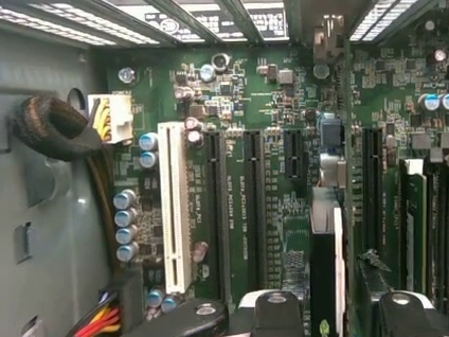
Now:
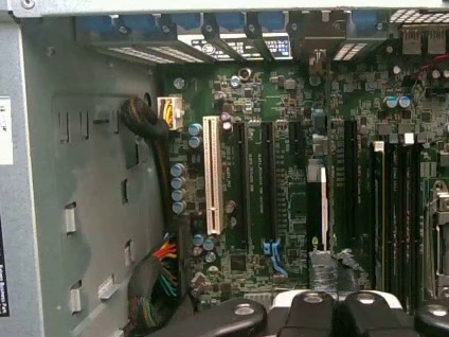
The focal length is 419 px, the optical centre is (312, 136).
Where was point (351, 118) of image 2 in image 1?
[372, 125]
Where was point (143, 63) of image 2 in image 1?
[63, 43]
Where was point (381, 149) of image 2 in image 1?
[419, 171]
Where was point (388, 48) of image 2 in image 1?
[428, 24]
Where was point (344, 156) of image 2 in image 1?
[363, 179]
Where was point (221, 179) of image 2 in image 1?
[188, 212]
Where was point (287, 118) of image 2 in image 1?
[281, 125]
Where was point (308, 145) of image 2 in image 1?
[312, 164]
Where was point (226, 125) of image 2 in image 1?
[192, 135]
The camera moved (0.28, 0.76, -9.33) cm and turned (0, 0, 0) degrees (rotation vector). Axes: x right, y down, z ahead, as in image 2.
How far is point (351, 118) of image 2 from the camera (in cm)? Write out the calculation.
In image 1: (372, 125)
Lens distortion: small
Corrected for the turn = (372, 125) rotated by (0, 0, 0) degrees = (372, 125)
Disparity in x = 372 - 351 = 21 px
Pixels from centre = 372 - 312 = 60 px
Depth = (focal length * move right - pixels from centre * move ahead) / disparity = (419 * 0.28 - 60 * (-9.33)) / 21 = (117.32 - (-559.8)) / 21 = 677.12 / 21 = 32.2 cm
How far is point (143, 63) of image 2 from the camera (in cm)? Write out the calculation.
In image 1: (63, 43)
Lens distortion: small
Corrected for the turn = (63, 43) rotated by (0, 0, 0) degrees = (63, 43)
Disparity in x = 63 - 143 = -80 px
Pixels from centre = 63 - 312 = -249 px
Depth = (focal length * move right - pixels from centre * move ahead) / disparity = (419 * 0.28 - (-249) * (-9.33)) / (-80) = (117.32 - 2323.17) / (-80) = -2205.85 / (-80) = 27.6 cm
